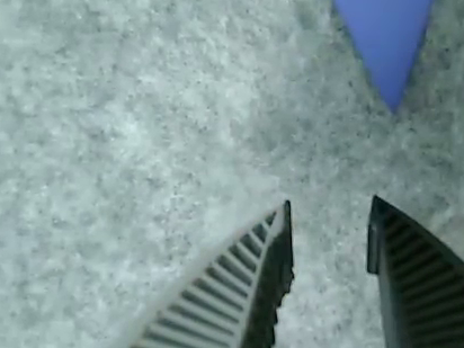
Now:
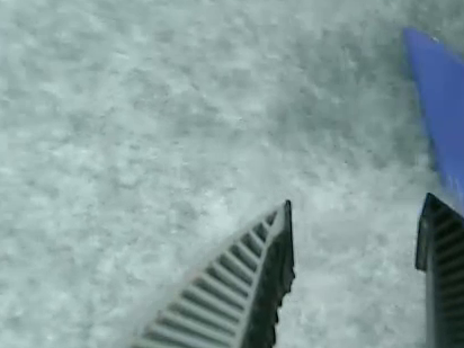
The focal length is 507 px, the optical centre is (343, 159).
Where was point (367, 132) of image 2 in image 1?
[264, 1]
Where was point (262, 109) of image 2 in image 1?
out of view
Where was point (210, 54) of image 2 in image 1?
out of view
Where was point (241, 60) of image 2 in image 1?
out of view
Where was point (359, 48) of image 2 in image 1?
out of view
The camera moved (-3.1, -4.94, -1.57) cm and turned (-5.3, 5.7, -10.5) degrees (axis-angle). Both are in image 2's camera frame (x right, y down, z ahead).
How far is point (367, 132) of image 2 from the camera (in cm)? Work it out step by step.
Match in image 1: (264, 1)
Lens distortion: small
Without the rotation = (264, 1) rotated by (5.3, -5.7, 10.5) degrees = (244, -73)
Shift in y = -73 - 132 = -205 px
Pixels from centre = -73 - 159 = -232 px
Depth = (focal length · move down - pixels from centre · move ahead) / shift = (507 · (-4.94) - (-232) · (-1.57)) / (-205) = (-2504.58 - 364.24) / (-205) = -2868.82 / (-205) = 14.0 cm
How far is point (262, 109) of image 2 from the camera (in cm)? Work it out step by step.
Match in image 1: out of view, so can't triangulate
Depth ≈ 13.8 cm
